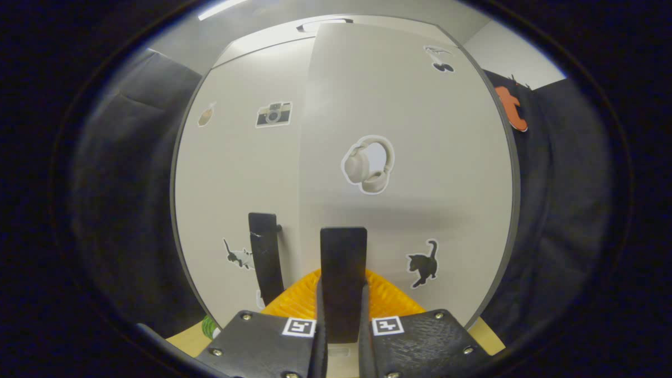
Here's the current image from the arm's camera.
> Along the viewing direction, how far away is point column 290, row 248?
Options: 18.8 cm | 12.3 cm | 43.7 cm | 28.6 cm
18.8 cm
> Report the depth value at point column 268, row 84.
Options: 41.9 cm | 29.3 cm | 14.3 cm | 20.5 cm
20.5 cm
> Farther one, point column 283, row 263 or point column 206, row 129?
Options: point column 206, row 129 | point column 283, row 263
point column 206, row 129
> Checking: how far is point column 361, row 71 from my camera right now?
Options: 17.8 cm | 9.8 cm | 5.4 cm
17.8 cm
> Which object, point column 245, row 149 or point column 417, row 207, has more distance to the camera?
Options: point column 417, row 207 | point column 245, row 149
point column 245, row 149
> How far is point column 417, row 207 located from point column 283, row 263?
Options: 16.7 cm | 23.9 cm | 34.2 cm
16.7 cm
